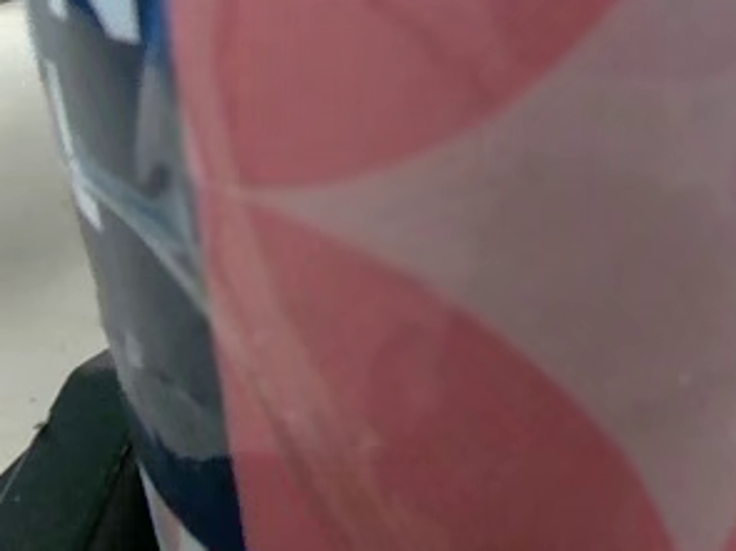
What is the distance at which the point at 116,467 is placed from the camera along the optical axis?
0.225 feet

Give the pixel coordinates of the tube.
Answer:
(629,148)

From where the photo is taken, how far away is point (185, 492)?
59 millimetres

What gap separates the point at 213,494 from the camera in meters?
0.06

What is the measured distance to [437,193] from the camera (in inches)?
1.88

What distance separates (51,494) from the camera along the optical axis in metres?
0.07

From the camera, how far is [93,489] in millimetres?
67
